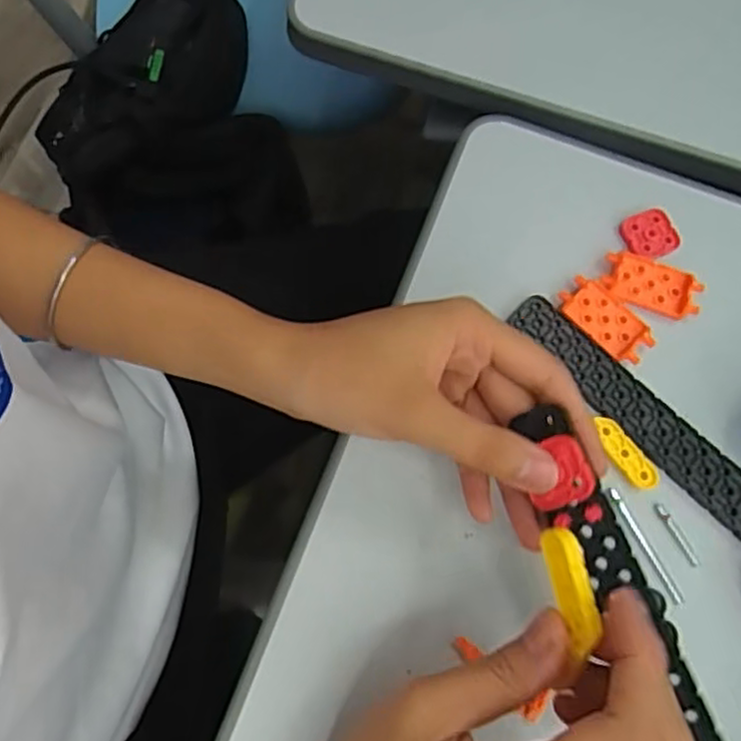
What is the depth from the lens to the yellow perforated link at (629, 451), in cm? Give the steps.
Opposite edges: (593, 417), (654, 489)
Physical span parallel to the image plane ≈ 4.5 cm
Apparent span = √((654 - 593)² + (489 - 417)²) = 94 px
Focal length ≈ 690 px
Depth = focal length · physical span / apparent span = 690 · 4.5 / 94 = 33.0 cm
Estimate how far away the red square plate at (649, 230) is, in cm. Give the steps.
Opposite edges: (625, 248), (673, 224)
Physical span parallel to the image plane ≈ 2.9 cm
Apparent span = √((673 - 625)² + (248 - 224)²) = 54 px
Depth = focal length · physical span / apparent span = 690 · 2.9 / 54 = 37.1 cm
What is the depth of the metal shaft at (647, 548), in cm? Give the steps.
Opposite edges: (608, 489), (679, 605)
Physical span parallel to the image plane ≈ 6.3 cm
Apparent span = √((679 - 608)² + (605 - 489)²) = 136 px
Depth = focal length · physical span / apparent span = 690 · 6.3 / 136 = 32.0 cm
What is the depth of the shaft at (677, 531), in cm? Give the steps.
Opposite edges: (656, 503), (697, 567)
Physical span parallel to the image plane ≈ 3.5 cm
Apparent span = √((697 - 656)² + (567 - 503)²) = 76 px
Depth = focal length · physical span / apparent span = 690 · 3.5 / 76 = 31.8 cm
